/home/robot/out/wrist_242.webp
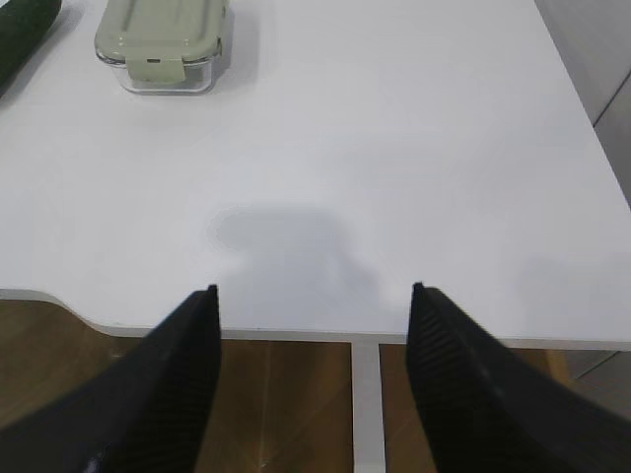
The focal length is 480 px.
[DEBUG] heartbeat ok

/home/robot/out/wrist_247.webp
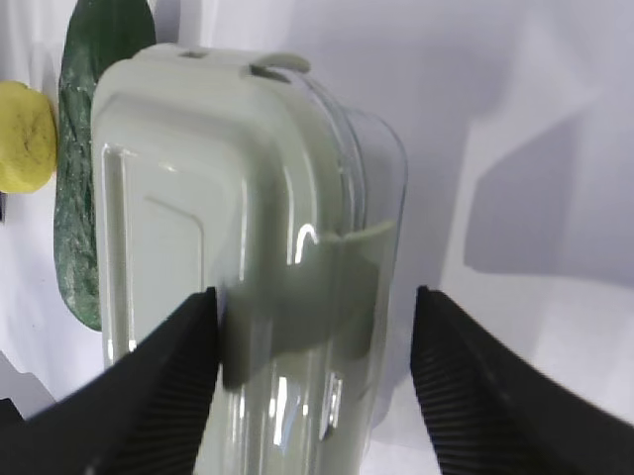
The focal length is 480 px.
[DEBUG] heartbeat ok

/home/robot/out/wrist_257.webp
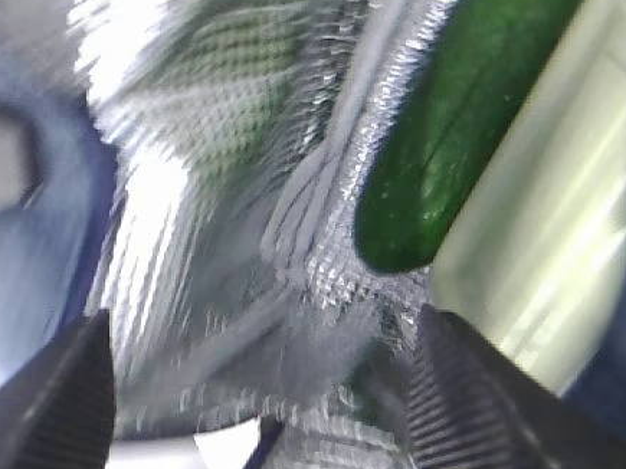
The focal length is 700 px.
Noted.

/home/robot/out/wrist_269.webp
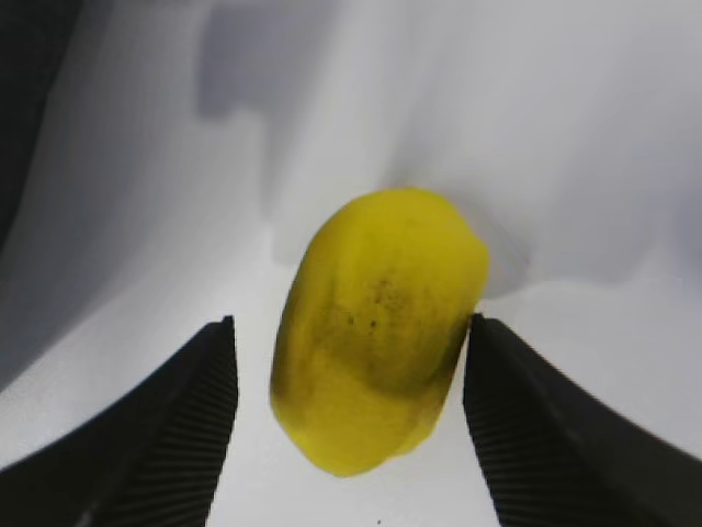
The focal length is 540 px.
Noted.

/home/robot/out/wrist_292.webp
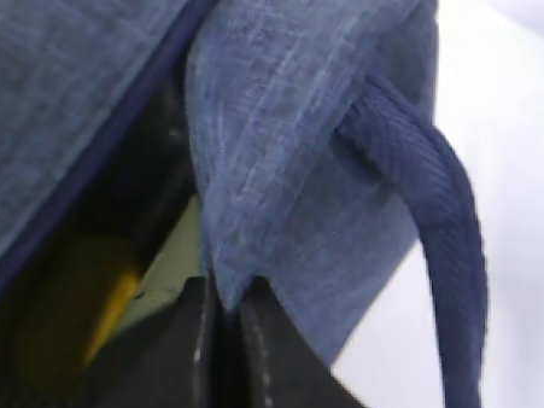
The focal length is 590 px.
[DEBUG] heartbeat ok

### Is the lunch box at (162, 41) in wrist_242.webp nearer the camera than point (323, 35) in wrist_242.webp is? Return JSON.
{"result": true}

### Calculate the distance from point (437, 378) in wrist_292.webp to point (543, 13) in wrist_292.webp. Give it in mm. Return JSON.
{"result_mm": 251}

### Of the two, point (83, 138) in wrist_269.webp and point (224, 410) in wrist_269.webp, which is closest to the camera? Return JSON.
{"result": "point (224, 410) in wrist_269.webp"}

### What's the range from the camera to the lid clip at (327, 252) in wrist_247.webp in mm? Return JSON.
{"result_mm": 100}

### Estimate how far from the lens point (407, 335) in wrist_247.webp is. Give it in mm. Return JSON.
{"result_mm": 158}

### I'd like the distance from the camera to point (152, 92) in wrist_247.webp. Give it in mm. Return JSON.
{"result_mm": 124}

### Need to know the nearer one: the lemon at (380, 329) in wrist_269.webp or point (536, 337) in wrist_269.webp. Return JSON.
{"result": "lemon at (380, 329) in wrist_269.webp"}

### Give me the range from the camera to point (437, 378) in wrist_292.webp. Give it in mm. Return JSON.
{"result_mm": 361}

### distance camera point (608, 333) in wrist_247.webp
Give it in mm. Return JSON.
{"result_mm": 118}

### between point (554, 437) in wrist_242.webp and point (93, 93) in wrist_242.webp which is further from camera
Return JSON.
{"result": "point (93, 93) in wrist_242.webp"}

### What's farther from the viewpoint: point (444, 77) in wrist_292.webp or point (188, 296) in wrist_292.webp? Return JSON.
{"result": "point (444, 77) in wrist_292.webp"}

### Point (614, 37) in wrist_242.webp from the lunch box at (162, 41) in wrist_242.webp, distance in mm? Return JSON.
{"result_mm": 514}

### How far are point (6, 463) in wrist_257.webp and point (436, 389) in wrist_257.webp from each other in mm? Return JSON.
{"result_mm": 61}

